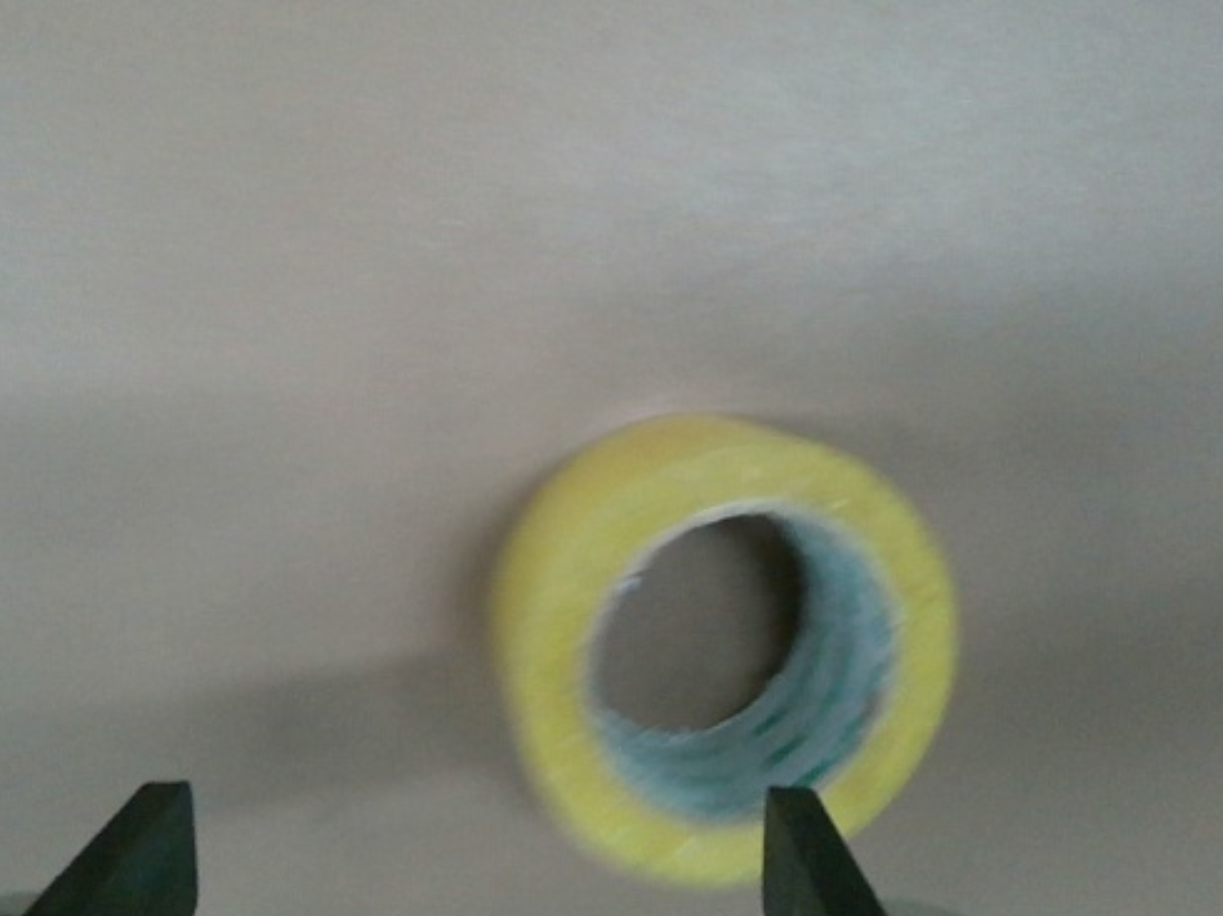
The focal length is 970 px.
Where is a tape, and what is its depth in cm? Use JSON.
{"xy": [662, 802], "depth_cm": 23.3}
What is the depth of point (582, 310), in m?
0.25
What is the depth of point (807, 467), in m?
0.22
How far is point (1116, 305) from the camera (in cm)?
27.3
